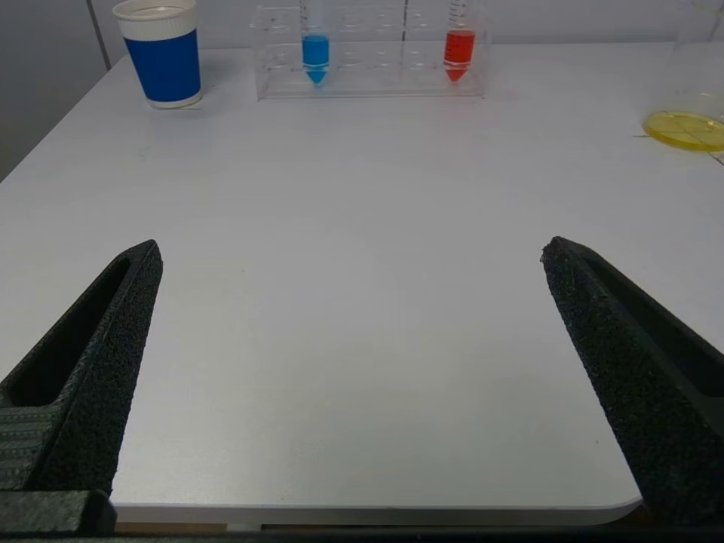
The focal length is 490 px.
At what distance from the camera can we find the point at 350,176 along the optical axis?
39.5 cm

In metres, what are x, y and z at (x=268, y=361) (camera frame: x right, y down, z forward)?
(-0.050, 0.048, 0.256)

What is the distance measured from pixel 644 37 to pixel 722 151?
12.35 inches

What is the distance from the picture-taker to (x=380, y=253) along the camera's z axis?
1.065ft

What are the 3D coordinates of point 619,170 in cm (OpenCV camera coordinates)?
(20.7, -8.2, 41.0)

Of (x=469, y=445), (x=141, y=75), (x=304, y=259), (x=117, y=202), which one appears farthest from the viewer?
(x=141, y=75)

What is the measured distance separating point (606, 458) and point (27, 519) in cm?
23.2

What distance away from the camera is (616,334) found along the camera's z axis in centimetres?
9.5

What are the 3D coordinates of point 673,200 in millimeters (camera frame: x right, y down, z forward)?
(231, -53, 381)

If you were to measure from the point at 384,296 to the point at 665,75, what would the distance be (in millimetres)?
363

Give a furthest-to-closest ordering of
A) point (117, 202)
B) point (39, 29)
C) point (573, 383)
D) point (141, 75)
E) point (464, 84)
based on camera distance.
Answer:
point (39, 29), point (464, 84), point (141, 75), point (117, 202), point (573, 383)

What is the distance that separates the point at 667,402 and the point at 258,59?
19.60 inches

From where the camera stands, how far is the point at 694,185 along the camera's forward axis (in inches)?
15.60

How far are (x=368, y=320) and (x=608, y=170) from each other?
259 mm

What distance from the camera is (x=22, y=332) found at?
26.4cm

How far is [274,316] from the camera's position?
0.918 feet

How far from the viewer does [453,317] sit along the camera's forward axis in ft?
0.93

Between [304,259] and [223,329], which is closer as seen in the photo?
[223,329]

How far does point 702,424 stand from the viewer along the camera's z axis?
74mm

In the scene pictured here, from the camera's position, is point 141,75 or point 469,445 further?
point 141,75

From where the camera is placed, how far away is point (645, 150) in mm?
437

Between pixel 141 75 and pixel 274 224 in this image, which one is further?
pixel 141 75

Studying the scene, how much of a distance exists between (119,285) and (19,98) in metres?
0.83
